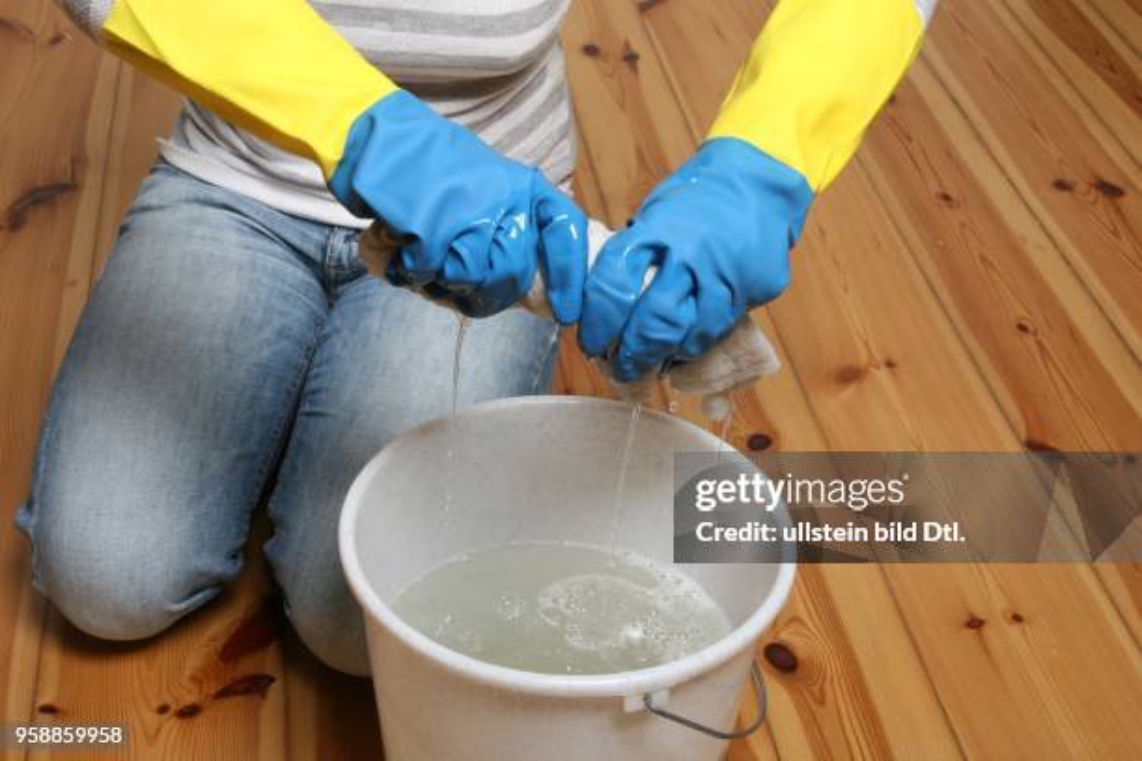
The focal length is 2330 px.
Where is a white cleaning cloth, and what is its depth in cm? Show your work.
Position in the image: (683, 377)
Edges: (362, 235), (769, 373)
Apparent span = √((769 − 362)² + (373 − 235)²) = 430 px
True span ≈ 27.1 cm
Depth = focal length × true span / apparent span = 2330 × 27.1 / 430 = 146.8 cm
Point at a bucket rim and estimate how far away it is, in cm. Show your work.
Position in the image: (547, 679)
Edges: (338, 538), (749, 650)
Apparent span = √((749 − 338)² + (650 − 538)²) = 426 px
True span ≈ 24.6 cm
Depth = focal length × true span / apparent span = 2330 × 24.6 / 426 = 134.5 cm
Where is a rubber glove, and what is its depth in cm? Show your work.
Position in the image: (461, 211)
Edges: (349, 131), (581, 297)
Apparent span = √((581 − 349)² + (297 − 131)²) = 285 px
True span ≈ 17.4 cm
Depth = focal length × true span / apparent span = 2330 × 17.4 / 285 = 142.3 cm
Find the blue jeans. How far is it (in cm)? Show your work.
Position in the image: (237, 409)
Edges: (40, 588), (383, 282)
Apparent span = √((383 − 40)² + (588 − 282)²) = 460 px
True span ≈ 33.8 cm
Depth = focal length × true span / apparent span = 2330 × 33.8 / 460 = 171.2 cm
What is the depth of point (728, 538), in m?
1.551
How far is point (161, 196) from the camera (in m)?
1.749
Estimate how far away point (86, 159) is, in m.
2.273
